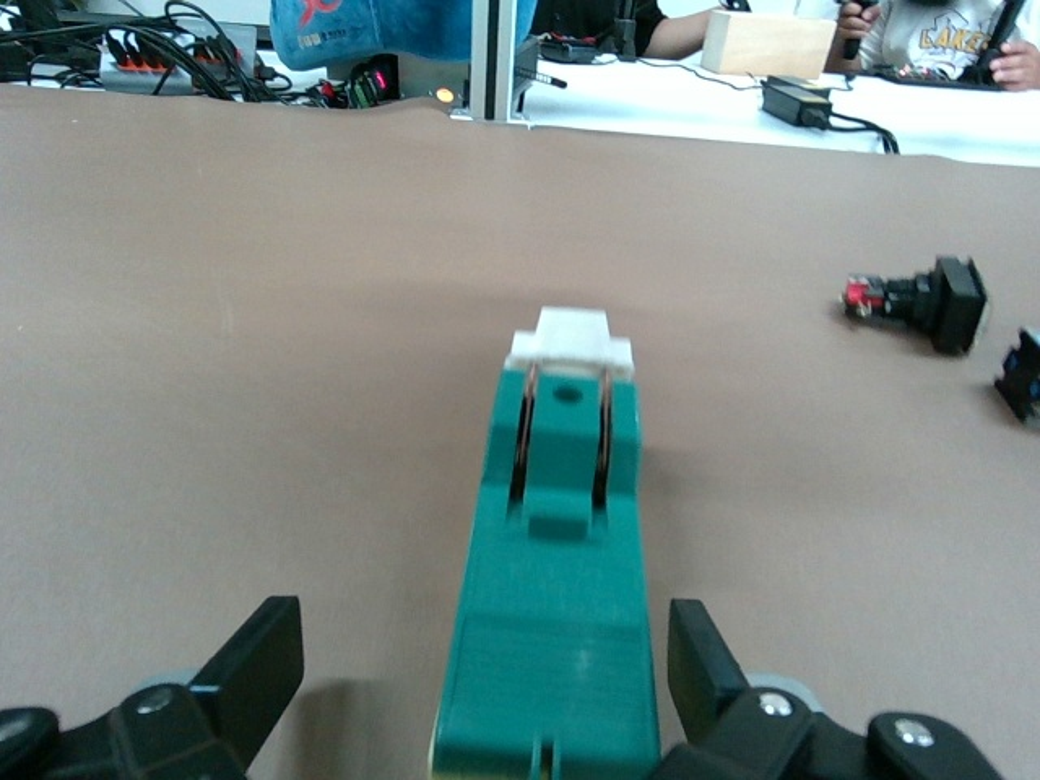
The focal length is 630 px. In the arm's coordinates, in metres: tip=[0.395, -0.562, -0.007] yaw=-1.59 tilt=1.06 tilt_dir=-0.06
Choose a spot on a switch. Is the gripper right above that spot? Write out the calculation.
Switch: pixel (553, 603)
Going straight down, the gripper lands at: (485, 635)
Offset right in the picture: about 0.015 m
Offset up in the picture: about -0.012 m (measured in the arm's xy plane; from this camera angle, the point appears above the landing spot)
Picture right, in the arm's axes = (cos(yaw), sin(yaw)) = (cos(-1.59), sin(-1.59)) = (-0.019, -1.000)
Picture up, in the arm's axes = (-sin(yaw), cos(yaw)) = (1.000, -0.019)
Move = offset right * picture right + offset up * picture up = 0.015 * (-0.019, -1.000) + (-0.012) * (1.000, -0.019) = (-0.012, -0.015) m
Goal = tip + move = (0.395, -0.562) + (-0.012, -0.015) = (0.383, -0.577) m
Length of the move = sqrt((-0.012)^2 + (-0.015)^2) = 0.019 m
Lined up (within 0.02 m)? 0.019 < 0.02, so yes
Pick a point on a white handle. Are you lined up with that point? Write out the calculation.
White handle: pixel (569, 338)
Going straight down, the gripper lands at: (485, 635)
Offset right in the picture: about 0.022 m
Offset up in the picture: about 0.074 m
Picture right, in the arm's axes = (cos(yaw), sin(yaw)) = (cos(-1.59), sin(-1.59)) = (-0.019, -1.000)
Picture up, in the arm's axes = (-sin(yaw), cos(yaw)) = (1.000, -0.019)
Move = offset right * picture right + offset up * picture up = 0.022 * (-0.019, -1.000) + 0.074 * (1.000, -0.019) = (0.074, -0.023) m
Goal = tip + move = (0.395, -0.562) + (0.074, -0.023) = (0.469, -0.585) m
Length of the move = sqrt(0.074^2 + (-0.023)^2) = 0.077 m
Lined up (within 0.02 m)? 0.077 >= 0.02, so no
